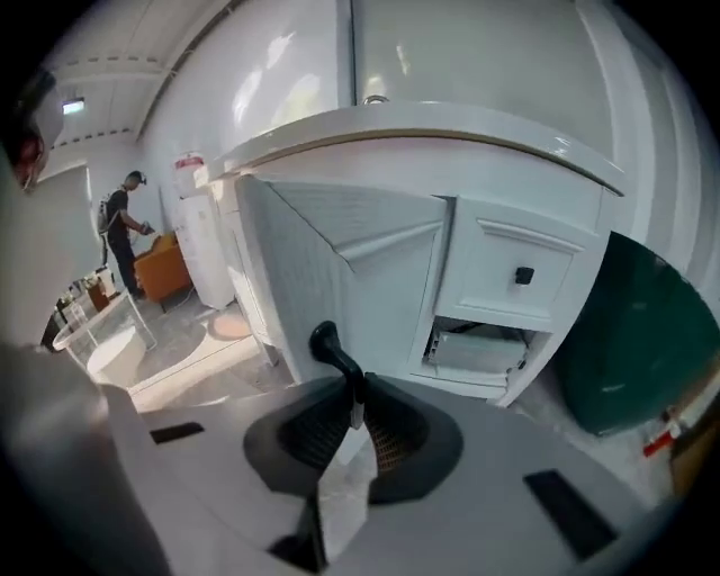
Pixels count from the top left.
Given point (455, 231) and point (429, 296), return the one closer to the camera. point (455, 231)
Please tell me whether point (461, 192) or point (504, 323) is farther from the camera. point (504, 323)
Depth to point (267, 380), please. 0.655 meters
how far is point (267, 380) from point (455, 231) in real life 0.867 meters
What distance separates point (215, 313) from the camera? 1.064 meters
Give me the range from the camera to point (416, 162). 0.213 meters
Quick check: how far is point (416, 162) from point (504, 323)? 0.330 meters
